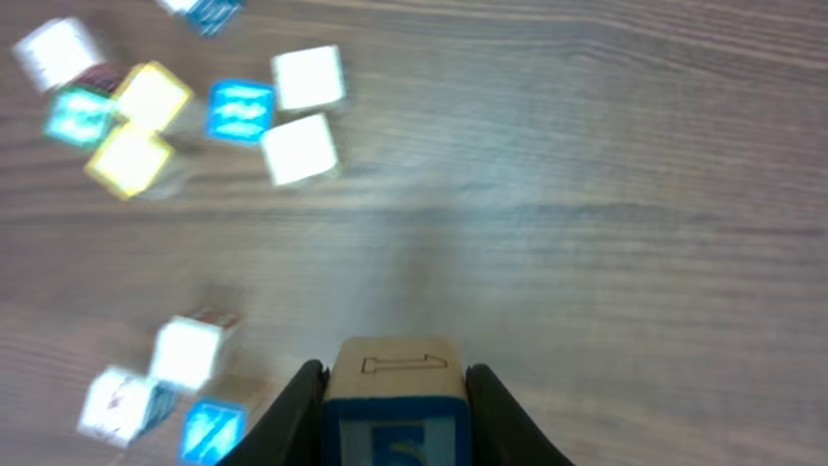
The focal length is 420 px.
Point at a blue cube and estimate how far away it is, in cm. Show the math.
Pixel: (242, 99)
Endpoints: (209, 107), (272, 116)
Span in pixels = sqrt((272 - 209)^2 + (116 - 107)^2) = 64 px
Actual span: about 3.5 cm
Depth = focal length * actual span / span in pixels = 420 * 3.5 / 64 = 23.0 cm
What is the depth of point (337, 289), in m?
0.254
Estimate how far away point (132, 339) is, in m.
0.260
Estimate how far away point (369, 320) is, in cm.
25.4
